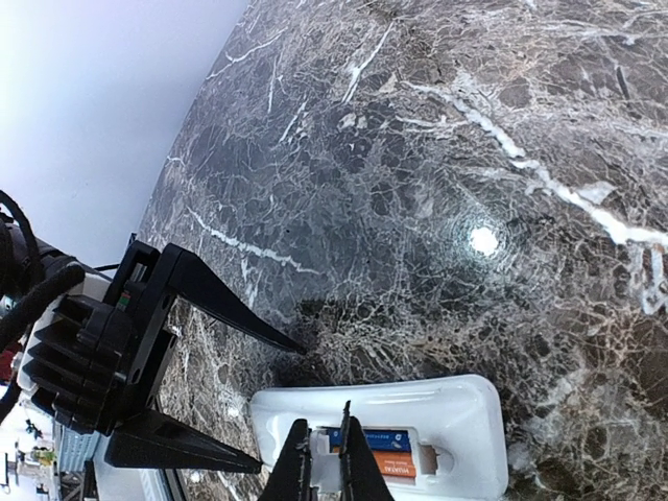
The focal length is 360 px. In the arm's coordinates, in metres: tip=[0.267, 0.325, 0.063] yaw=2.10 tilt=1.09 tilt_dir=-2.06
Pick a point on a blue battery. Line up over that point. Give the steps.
Blue battery: at (381, 438)
Going straight down, the gripper lands at: (389, 424)
Error right in the image ≈ -0.004 m
Error up in the image ≈ -0.006 m
Image right, in the arm's axes = (cos(yaw), sin(yaw)) = (cos(2.10), sin(2.10)) = (-0.505, 0.863)
Image up, in the arm's axes = (-sin(yaw), cos(yaw)) = (-0.863, -0.505)
Move = error right × image right + error up × image up = -0.004 × (-0.505, 0.863) + (-0.006) × (-0.863, -0.505) = (0.007, 0.000) m
Goal = tip + move = (0.267, 0.325) + (0.007, 0.000) = (0.274, 0.325) m
Length of the move = √(0.007² + 0.000²) = 0.007 m
Lined up to begin with (within 0.02 m)? 0.007 < 0.02, so yes
